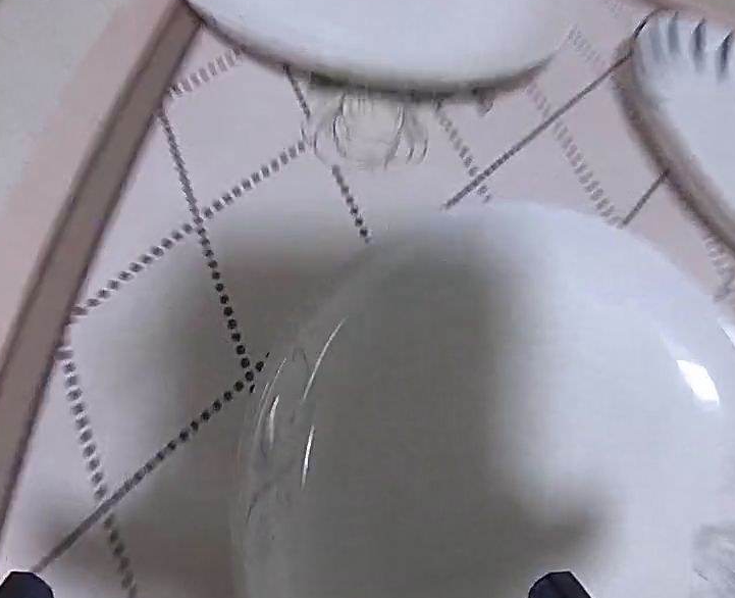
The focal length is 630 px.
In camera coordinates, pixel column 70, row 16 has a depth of 270 mm.
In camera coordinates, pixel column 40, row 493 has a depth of 176 mm.
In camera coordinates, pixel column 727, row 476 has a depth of 226 mm.
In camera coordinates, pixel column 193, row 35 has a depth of 273 mm.
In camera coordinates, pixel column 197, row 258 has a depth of 224 mm.
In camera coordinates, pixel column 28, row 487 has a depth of 176 mm.
